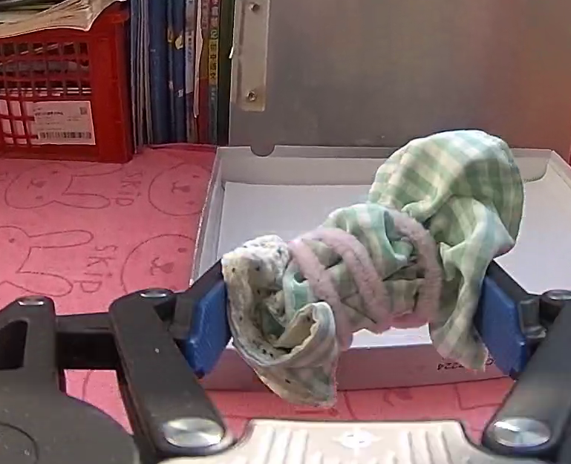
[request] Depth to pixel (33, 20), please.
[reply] around 349 millimetres
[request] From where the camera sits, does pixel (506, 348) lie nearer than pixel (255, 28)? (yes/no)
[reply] yes
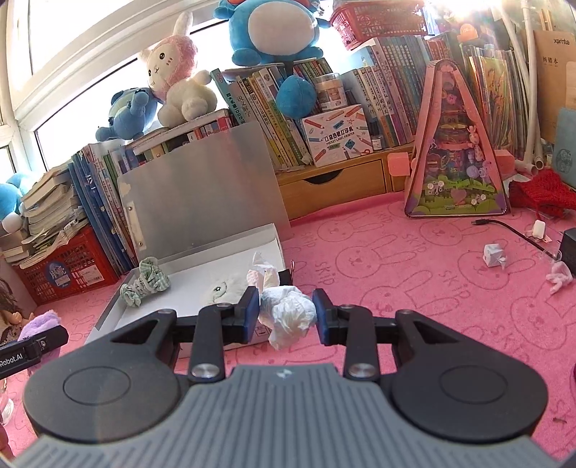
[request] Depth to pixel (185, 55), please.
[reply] around 457 millimetres
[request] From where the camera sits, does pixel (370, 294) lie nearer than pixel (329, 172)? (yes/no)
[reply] yes
